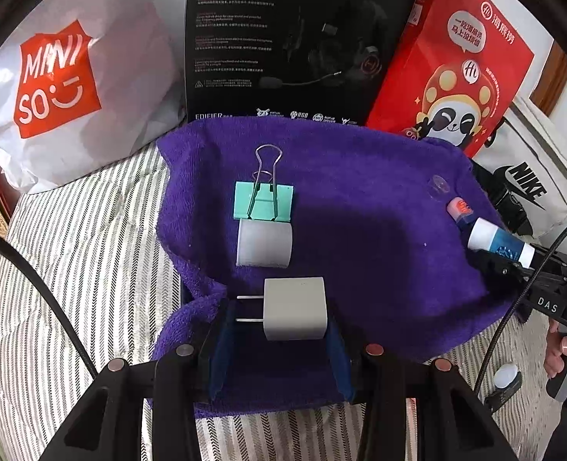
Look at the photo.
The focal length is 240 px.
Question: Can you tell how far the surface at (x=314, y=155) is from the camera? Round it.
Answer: 22 cm.

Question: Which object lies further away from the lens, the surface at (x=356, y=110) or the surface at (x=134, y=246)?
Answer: The surface at (x=356, y=110).

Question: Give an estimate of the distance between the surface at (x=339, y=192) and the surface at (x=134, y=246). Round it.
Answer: 17 cm.

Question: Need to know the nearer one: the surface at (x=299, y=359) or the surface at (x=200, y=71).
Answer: The surface at (x=299, y=359).

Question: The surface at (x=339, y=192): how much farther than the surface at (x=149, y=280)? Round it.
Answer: 7 cm.

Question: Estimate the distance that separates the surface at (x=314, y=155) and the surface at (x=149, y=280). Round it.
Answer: 18 cm.

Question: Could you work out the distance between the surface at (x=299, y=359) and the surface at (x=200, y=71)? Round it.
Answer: 25 cm.

